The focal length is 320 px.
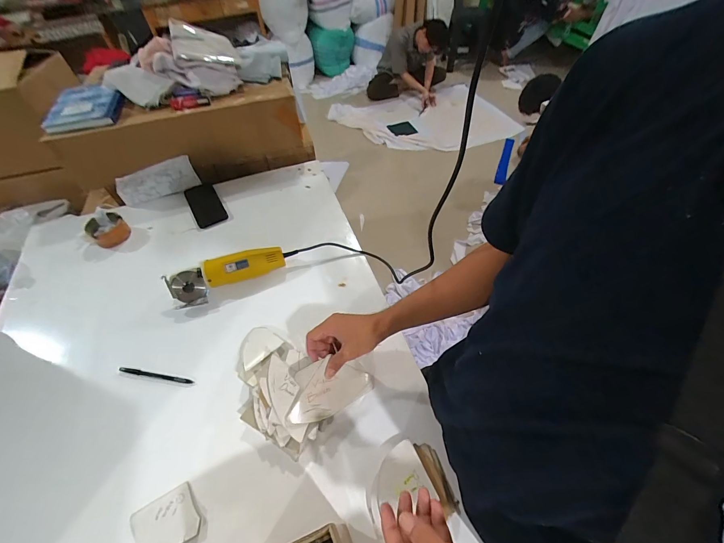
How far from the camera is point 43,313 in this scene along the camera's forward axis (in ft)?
2.389

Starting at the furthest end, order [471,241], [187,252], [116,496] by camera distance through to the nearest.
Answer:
[471,241], [187,252], [116,496]

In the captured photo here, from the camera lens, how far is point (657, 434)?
18.7 centimetres

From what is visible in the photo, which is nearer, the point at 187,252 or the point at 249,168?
the point at 187,252

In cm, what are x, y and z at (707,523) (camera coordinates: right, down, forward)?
(18.4, 13.4, 17.3)

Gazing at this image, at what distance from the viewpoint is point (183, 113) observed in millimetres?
852

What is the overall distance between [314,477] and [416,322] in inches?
11.11

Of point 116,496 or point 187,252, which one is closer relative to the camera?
point 116,496

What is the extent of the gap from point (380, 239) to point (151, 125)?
1.548 m

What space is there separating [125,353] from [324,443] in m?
0.455

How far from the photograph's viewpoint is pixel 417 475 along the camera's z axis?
1.568 feet

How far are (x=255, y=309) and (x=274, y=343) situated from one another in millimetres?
103

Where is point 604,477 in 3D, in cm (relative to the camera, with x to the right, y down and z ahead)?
(16.7, 14.2, 22.4)

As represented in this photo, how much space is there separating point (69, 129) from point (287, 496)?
976 mm

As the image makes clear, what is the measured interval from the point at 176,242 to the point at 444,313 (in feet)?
2.246

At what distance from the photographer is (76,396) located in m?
0.588

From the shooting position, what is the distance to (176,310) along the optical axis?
674mm

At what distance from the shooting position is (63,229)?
0.810m

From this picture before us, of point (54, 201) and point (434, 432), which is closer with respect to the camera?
point (434, 432)

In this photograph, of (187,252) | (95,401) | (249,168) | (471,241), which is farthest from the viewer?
(471,241)

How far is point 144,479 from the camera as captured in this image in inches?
20.97

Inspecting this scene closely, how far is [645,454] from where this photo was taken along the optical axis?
195mm

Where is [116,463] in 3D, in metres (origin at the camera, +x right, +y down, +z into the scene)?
(-0.405, 0.317, 0.535)
